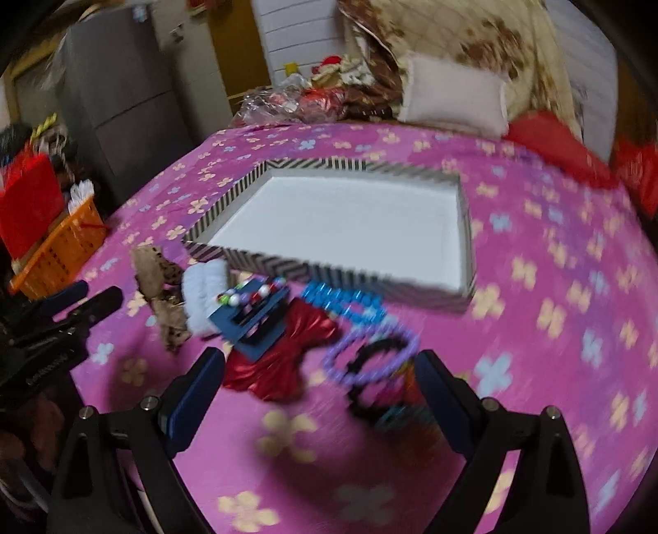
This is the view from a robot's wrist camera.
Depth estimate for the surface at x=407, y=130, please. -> Approximately 542 mm
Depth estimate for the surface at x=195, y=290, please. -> Approximately 230 mm
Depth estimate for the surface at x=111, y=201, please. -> Approximately 995 mm
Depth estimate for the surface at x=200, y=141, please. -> Approximately 1507 mm
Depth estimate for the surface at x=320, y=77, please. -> Approximately 812 mm
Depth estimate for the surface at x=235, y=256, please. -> Approximately 263 mm
